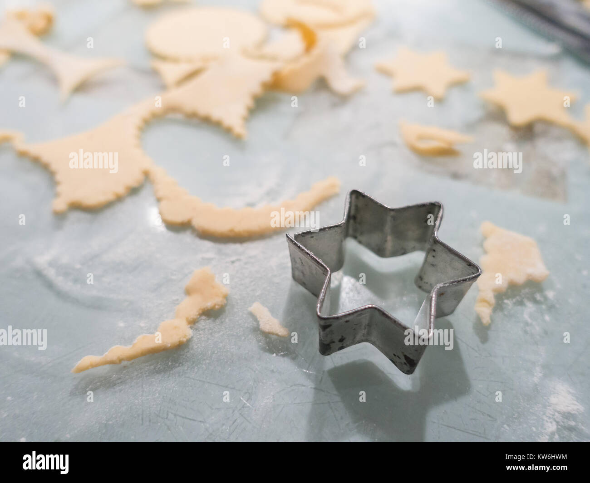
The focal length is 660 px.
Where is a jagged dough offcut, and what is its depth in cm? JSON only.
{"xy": [133, 167], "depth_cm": 23.5}
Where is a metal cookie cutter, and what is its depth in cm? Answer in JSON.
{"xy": [382, 243], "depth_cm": 20.9}
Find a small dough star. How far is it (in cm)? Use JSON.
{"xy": [529, 100], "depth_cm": 26.5}
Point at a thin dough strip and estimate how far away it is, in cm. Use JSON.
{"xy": [230, 216], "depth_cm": 22.0}
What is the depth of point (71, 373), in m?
0.191
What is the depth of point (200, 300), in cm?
20.2
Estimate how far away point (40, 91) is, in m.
0.276
